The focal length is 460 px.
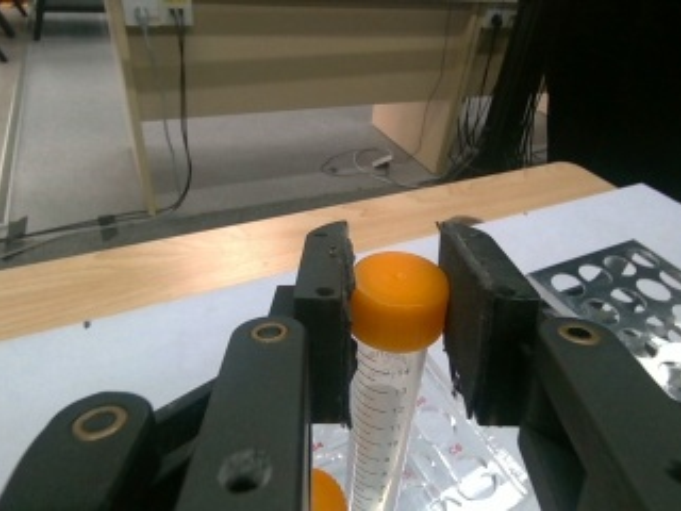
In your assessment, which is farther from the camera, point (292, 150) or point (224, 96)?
point (292, 150)

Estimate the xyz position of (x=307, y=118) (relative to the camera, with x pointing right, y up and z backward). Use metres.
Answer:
(-0.165, 0.691, -2.329)

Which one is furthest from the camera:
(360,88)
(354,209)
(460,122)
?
(460,122)

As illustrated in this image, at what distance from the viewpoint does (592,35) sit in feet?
3.964

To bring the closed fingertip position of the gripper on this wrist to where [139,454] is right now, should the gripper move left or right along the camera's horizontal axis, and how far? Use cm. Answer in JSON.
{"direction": "left", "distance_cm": 3.4}

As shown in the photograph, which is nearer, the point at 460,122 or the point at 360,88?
the point at 360,88

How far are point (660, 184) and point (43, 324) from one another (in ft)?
4.242

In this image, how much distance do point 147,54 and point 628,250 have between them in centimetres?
132.1

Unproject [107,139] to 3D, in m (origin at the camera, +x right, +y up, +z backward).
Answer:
(-1.014, 0.505, -2.017)

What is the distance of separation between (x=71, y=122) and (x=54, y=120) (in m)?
0.089

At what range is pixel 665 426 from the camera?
0.168ft

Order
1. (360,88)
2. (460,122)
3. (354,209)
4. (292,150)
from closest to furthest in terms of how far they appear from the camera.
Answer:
1. (354,209)
2. (360,88)
3. (460,122)
4. (292,150)

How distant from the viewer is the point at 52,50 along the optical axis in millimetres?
2948

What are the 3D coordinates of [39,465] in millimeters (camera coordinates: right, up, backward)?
(-32, -22, -49)

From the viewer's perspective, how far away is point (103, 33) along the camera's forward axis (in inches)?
131.20

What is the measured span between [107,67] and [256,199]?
1.788 metres

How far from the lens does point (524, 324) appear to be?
7.6 centimetres

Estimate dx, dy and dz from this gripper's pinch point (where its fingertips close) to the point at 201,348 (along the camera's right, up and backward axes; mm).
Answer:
(-100, -51, -181)

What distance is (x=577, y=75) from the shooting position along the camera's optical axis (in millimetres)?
1282

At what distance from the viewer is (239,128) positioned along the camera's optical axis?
216.9 cm

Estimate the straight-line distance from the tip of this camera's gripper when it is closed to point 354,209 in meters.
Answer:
0.370

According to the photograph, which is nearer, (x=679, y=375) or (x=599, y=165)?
(x=679, y=375)

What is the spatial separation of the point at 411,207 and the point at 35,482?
18.23 inches

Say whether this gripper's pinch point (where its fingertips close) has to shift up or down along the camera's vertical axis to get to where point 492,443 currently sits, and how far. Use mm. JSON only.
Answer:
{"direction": "down", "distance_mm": 68}

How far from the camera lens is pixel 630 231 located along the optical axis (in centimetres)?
45.6

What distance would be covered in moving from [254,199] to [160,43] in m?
0.594

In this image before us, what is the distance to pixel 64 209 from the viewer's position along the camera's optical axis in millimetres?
1577
